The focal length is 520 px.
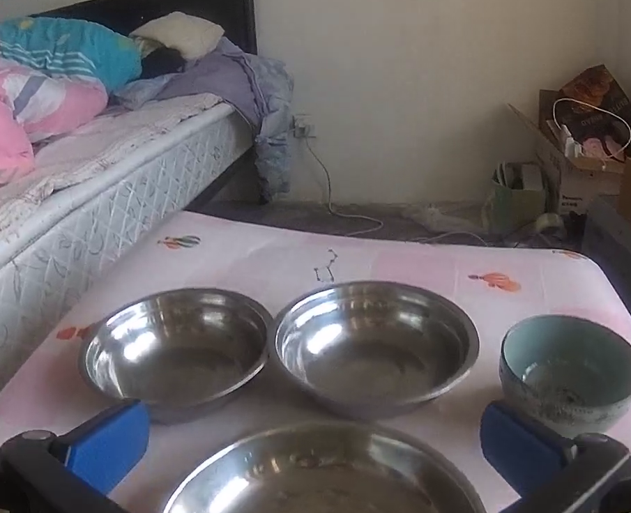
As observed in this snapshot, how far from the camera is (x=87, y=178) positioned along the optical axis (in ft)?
3.039

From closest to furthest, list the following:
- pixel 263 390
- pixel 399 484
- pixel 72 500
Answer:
pixel 72 500
pixel 399 484
pixel 263 390

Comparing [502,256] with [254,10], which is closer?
[502,256]

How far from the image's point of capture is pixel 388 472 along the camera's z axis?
1.018ft

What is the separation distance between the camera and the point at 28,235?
764mm

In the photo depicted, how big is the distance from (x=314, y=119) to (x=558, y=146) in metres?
0.882

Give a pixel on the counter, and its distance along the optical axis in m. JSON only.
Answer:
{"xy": [236, 262], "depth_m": 0.630}

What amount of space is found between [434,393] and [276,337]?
0.433 ft

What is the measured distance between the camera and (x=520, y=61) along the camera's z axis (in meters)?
1.639

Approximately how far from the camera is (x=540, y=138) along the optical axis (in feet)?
5.264

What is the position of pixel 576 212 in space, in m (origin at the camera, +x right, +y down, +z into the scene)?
(0.793, -0.140, 1.447)

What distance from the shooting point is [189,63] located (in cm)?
163.8

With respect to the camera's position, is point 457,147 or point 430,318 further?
point 457,147

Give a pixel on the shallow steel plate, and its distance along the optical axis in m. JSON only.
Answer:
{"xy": [320, 492], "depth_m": 0.315}

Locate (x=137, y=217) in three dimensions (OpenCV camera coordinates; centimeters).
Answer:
(-39.7, -9.1, 112.3)

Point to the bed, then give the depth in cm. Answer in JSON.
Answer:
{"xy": [41, 220], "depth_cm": 79.3}

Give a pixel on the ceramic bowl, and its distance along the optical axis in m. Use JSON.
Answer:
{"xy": [571, 373], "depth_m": 0.390}

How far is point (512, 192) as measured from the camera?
1542 mm

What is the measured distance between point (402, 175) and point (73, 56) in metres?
1.224

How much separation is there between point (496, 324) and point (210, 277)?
0.319m

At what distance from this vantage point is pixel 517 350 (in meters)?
0.387
